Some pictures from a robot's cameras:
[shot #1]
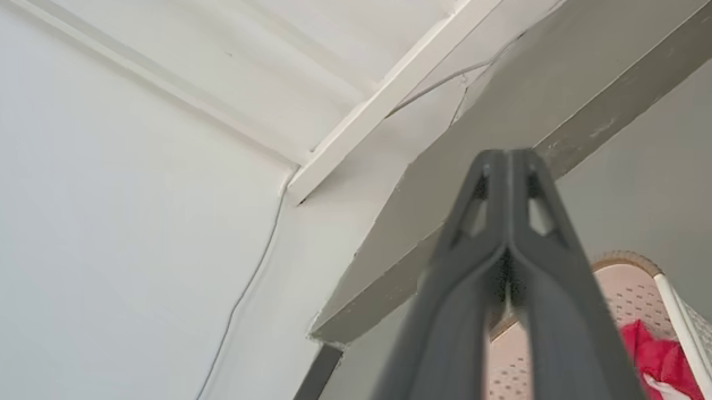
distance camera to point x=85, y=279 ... 0.957m
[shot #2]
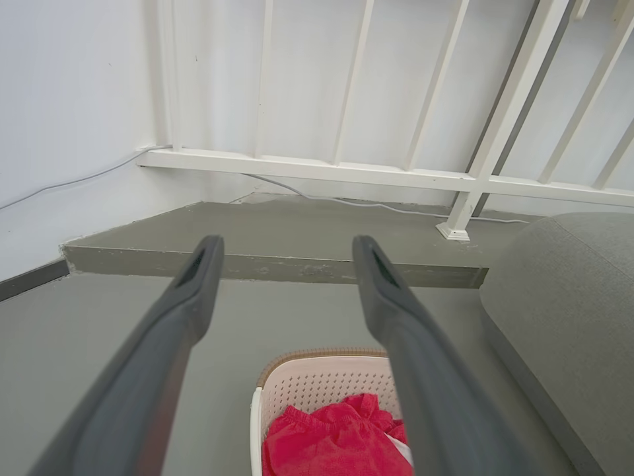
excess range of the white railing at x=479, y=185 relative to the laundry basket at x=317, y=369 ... 0.382m
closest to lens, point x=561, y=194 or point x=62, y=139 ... point x=62, y=139
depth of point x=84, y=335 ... 0.557m
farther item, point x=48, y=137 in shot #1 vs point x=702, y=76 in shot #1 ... point x=48, y=137 in shot #1
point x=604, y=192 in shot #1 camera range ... 0.683m
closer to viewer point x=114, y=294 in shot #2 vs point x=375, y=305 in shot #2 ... point x=375, y=305 in shot #2
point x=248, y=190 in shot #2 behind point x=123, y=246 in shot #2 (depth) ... 0.305m
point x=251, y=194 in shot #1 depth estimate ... 1.022m
